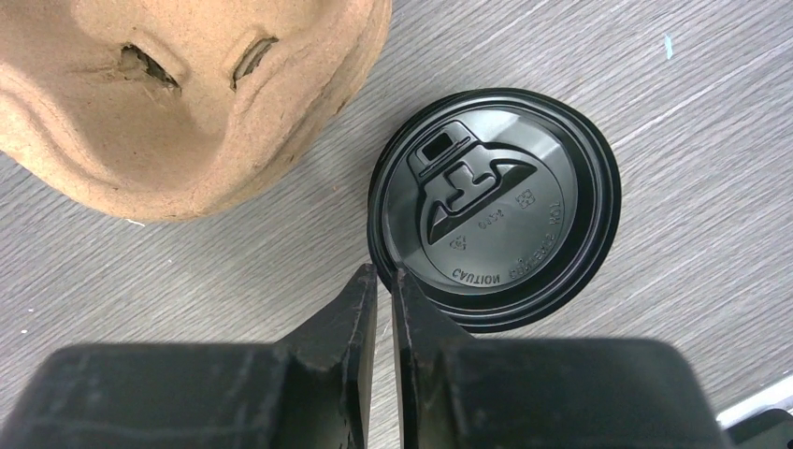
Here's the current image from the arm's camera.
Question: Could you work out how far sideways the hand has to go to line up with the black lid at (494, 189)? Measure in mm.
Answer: Around 41 millimetres right.

